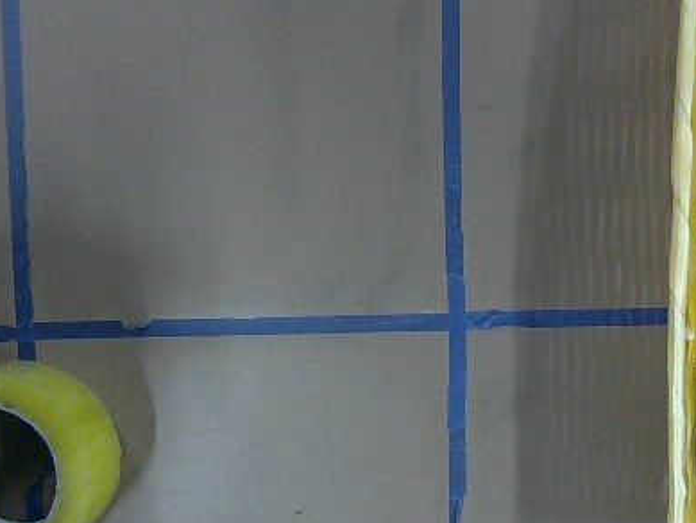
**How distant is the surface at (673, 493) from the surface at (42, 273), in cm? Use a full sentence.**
The Euclidean distance from the surface at (42, 273) to the surface at (673, 493) measures 36.0 cm.

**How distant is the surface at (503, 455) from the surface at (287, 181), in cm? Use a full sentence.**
The Euclidean distance from the surface at (287, 181) to the surface at (503, 455) measures 19.9 cm.

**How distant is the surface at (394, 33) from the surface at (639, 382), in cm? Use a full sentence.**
The Euclidean distance from the surface at (639, 382) to the surface at (394, 33) measures 24.1 cm.

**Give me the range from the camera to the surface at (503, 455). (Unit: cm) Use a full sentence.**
The surface at (503, 455) has a depth from the camera of 46.9 cm.

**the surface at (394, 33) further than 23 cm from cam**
yes

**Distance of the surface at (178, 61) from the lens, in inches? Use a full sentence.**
Seen from the camera, the surface at (178, 61) lies at a depth of 18.7 in.

